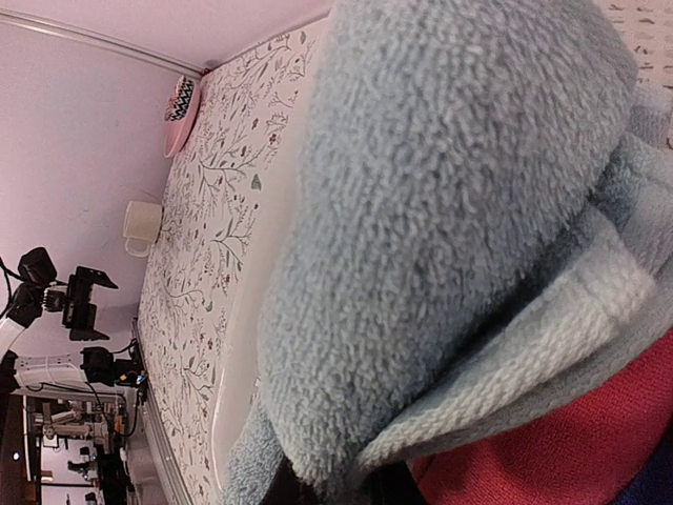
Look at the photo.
> Which is closest to the camera between the spot at (x=72, y=307) and the spot at (x=221, y=297)?
the spot at (x=221, y=297)
> Please estimate how far the spot at (x=501, y=307) lies from the spot at (x=72, y=307). A rough figure will do.
706 millimeters
> Estimate depth: the spot at (x=190, y=154). A rough figure will do.
688 millimeters
> From the camera's point of view, is the spot at (x=501, y=307) more than 100 millimeters away? Yes or no?
no
> Depth of the spot at (x=183, y=467) from the viewer? A rough figure will do.
477 millimeters
> i need the depth for the spot at (x=115, y=52)
A rough figure will do.
700 millimeters
